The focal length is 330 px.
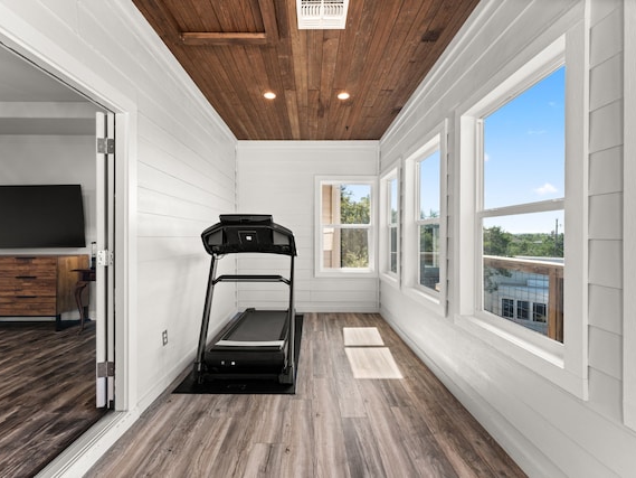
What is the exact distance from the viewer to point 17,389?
8.31 feet

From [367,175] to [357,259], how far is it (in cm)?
137

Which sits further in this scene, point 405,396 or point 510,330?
point 405,396

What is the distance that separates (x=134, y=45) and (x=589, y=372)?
3.10 meters

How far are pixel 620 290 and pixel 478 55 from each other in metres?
1.72

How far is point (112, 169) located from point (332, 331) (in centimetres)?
312

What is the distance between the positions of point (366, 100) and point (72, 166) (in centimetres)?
425

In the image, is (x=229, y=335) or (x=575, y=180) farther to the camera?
(x=229, y=335)

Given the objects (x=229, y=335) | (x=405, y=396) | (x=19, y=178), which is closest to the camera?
(x=405, y=396)

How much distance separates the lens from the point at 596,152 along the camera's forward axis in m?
1.32

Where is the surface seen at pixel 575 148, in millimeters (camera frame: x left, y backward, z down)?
(-1076, -1399, -380)

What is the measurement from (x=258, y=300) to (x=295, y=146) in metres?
2.56

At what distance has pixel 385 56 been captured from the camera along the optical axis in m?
2.73

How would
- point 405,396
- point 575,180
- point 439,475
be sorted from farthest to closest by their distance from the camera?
point 405,396, point 439,475, point 575,180

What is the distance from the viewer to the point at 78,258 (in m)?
4.56

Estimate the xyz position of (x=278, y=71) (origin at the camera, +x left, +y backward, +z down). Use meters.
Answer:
(0.36, -2.95, -1.52)

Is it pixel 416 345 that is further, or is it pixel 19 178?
pixel 19 178

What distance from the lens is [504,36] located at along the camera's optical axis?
1.91 metres

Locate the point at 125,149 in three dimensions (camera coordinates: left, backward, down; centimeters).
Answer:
(127, -212, -59)

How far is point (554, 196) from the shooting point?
168 cm

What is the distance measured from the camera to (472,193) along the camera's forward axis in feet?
7.99

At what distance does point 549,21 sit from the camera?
1.55m

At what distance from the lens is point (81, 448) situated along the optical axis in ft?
5.69
